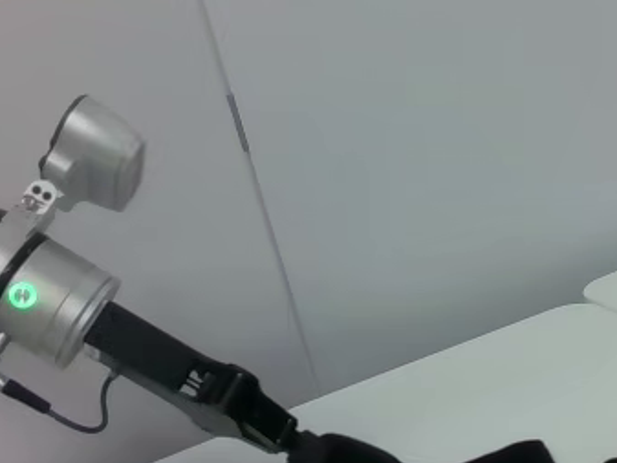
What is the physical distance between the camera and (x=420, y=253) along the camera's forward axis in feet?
2.924

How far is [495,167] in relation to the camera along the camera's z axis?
88.5cm

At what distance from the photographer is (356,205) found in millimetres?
872

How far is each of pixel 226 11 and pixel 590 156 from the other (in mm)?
315

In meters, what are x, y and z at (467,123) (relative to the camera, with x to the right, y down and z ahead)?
(0.125, -0.086, 0.871)

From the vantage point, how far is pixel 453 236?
893 mm

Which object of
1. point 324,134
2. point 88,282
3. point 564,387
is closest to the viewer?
point 88,282

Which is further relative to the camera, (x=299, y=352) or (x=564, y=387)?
(x=299, y=352)

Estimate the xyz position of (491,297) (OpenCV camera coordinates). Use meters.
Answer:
(0.152, 0.055, 0.912)

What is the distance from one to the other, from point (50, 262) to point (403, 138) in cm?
36.1

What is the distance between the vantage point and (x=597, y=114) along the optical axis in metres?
0.889

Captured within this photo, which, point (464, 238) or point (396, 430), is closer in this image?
point (396, 430)

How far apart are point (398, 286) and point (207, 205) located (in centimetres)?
16.7

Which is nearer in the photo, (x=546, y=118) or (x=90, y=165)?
(x=90, y=165)

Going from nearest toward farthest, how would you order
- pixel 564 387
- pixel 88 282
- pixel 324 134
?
pixel 88 282
pixel 564 387
pixel 324 134

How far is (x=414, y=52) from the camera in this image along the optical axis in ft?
2.786

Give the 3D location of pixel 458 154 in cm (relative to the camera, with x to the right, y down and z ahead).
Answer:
(11.9, -6.1, 87.6)

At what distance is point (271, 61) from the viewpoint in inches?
32.78

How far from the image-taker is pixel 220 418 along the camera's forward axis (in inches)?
24.43

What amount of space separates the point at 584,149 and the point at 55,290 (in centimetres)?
48.7

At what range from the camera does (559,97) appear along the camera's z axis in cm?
87.9

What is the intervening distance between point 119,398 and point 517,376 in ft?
1.006

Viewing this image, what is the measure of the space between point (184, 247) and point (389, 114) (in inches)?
7.37
